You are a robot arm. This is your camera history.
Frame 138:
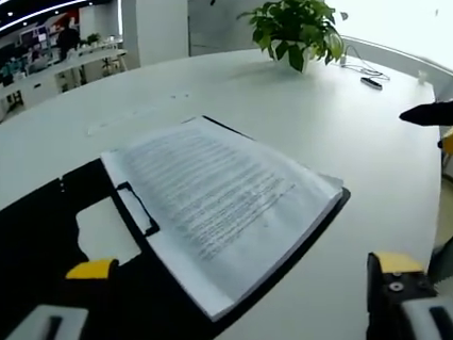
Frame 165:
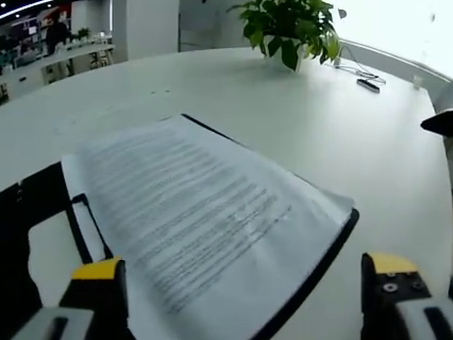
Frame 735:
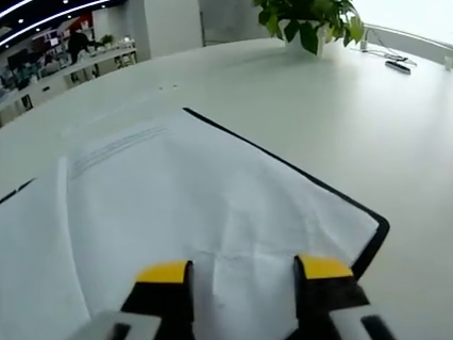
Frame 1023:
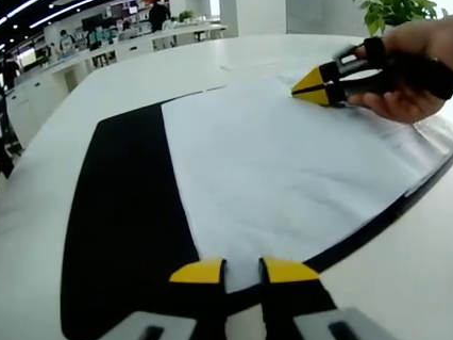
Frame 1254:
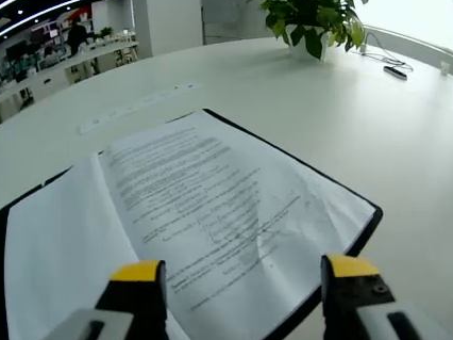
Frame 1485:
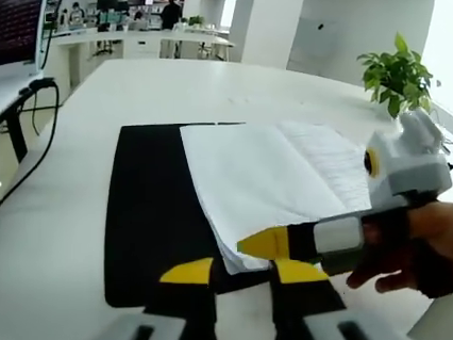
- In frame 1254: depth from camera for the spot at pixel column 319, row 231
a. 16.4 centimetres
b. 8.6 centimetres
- a
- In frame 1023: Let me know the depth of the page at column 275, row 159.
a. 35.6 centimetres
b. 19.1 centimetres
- b
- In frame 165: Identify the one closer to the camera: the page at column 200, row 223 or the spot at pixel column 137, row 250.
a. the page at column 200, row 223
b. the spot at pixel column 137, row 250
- b
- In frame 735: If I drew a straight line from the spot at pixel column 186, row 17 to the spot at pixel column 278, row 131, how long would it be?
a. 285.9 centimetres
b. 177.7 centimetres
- a
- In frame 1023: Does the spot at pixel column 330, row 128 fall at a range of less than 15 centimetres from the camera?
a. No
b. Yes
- a
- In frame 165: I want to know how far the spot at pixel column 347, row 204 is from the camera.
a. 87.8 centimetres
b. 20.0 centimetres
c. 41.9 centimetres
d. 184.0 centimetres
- b
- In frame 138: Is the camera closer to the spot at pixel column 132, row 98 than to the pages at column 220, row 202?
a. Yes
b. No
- b
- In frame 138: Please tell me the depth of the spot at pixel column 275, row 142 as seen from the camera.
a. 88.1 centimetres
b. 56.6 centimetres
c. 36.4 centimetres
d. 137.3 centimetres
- c
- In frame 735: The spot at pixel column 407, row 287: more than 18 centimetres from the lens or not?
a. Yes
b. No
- b
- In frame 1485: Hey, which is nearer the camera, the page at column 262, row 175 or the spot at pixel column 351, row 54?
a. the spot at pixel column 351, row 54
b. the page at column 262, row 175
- b
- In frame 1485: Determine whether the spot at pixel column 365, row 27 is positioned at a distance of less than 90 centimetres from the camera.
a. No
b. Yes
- a
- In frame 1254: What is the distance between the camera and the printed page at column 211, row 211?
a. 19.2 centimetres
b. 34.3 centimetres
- a
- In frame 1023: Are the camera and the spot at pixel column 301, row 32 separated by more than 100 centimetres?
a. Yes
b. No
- a
